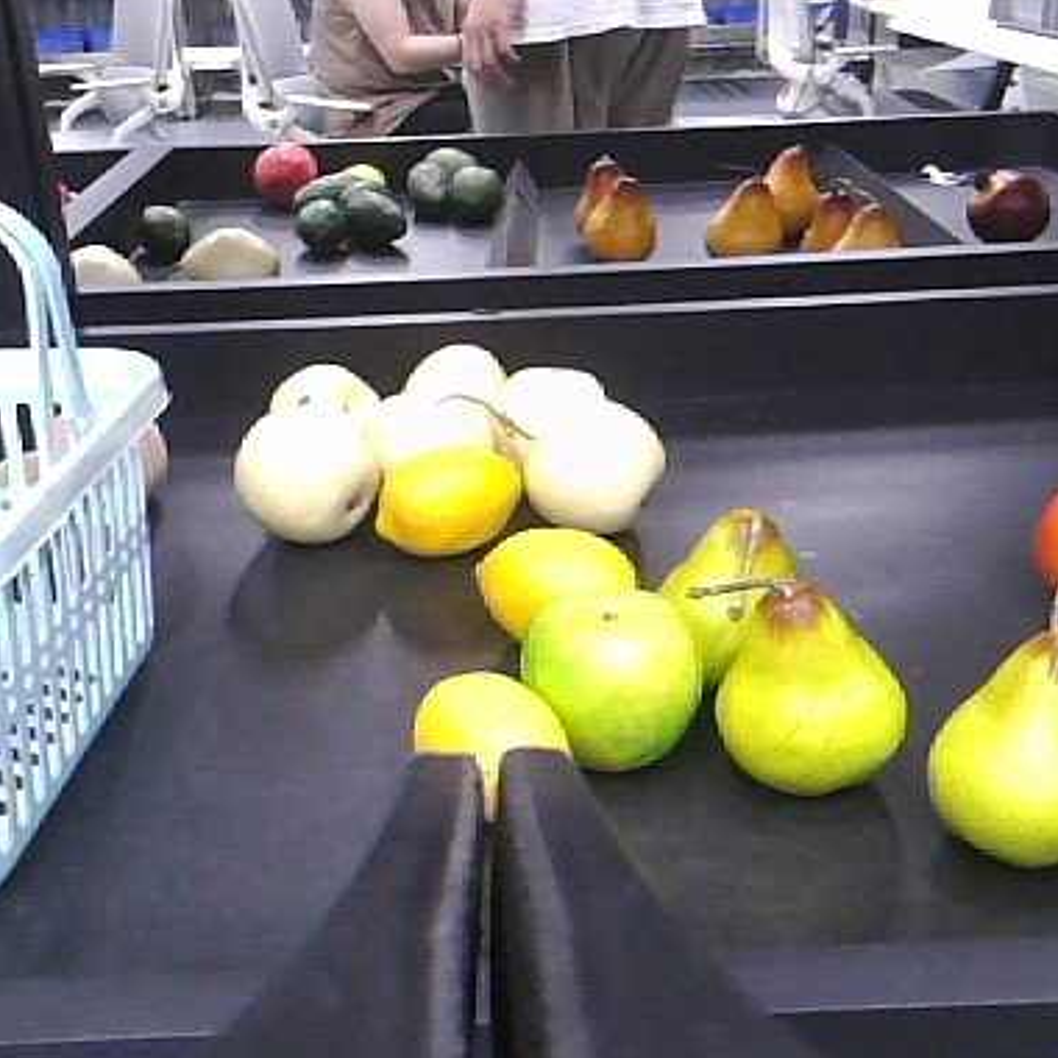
Input: After a quarter turn clockwise, is the green apple @ (611, 661) above or below the lemon @ (449, 496)?
Output: below
Input: From the camera's view, which side of the yellow-green pear @ (808, 705) should you push, left or right, to slide it toward the lemon @ (449, 496)?
Output: right
Input: From the camera's viewpoint, would 'go left of the yellow-green pear @ (808, 705)' be a good hint for finding the green apple @ (611, 661)?
Output: yes
